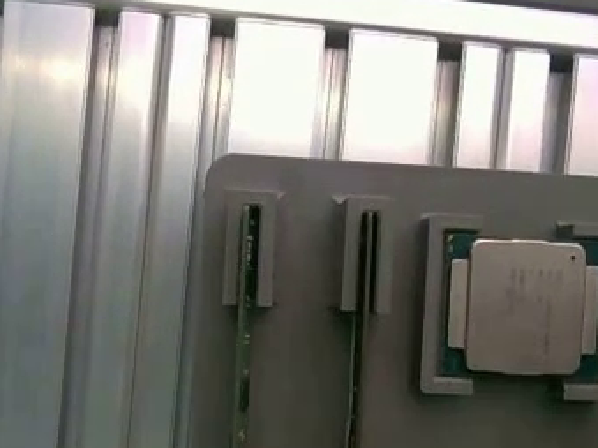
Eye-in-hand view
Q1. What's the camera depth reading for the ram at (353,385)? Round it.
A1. In this image, the depth of the ram at (353,385) is roughly 22 cm.

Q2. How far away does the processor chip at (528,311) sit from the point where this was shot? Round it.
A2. The processor chip at (528,311) lies at roughly 22 cm from the camera.

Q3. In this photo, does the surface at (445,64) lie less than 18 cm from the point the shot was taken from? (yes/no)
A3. no

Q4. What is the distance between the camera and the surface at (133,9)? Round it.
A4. From where the picture was taken, the surface at (133,9) is about 25 cm away.

